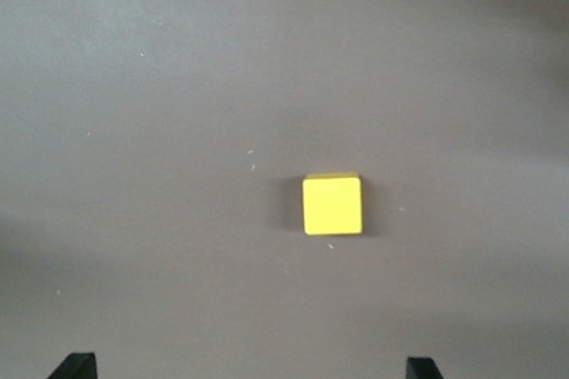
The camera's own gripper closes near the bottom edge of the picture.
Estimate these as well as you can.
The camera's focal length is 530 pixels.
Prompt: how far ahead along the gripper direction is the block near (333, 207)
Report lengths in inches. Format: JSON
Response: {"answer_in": 11.8}

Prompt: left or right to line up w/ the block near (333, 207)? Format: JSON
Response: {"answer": "right"}

